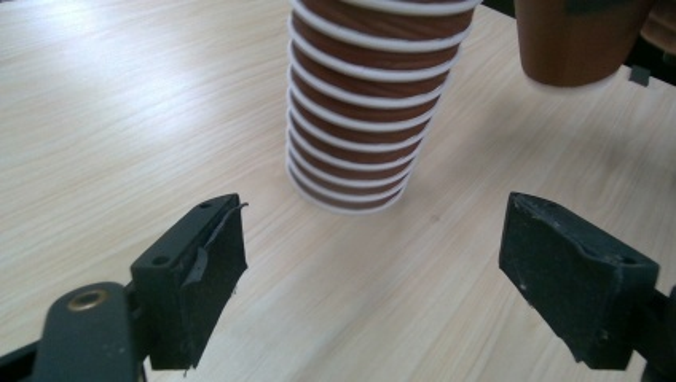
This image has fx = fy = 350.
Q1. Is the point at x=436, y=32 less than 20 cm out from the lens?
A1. yep

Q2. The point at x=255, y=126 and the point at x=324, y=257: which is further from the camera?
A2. the point at x=255, y=126

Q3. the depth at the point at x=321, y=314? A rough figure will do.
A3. 18 cm

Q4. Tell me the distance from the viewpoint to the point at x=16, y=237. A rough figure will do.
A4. 19 cm

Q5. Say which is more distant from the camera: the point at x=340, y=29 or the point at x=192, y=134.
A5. the point at x=192, y=134

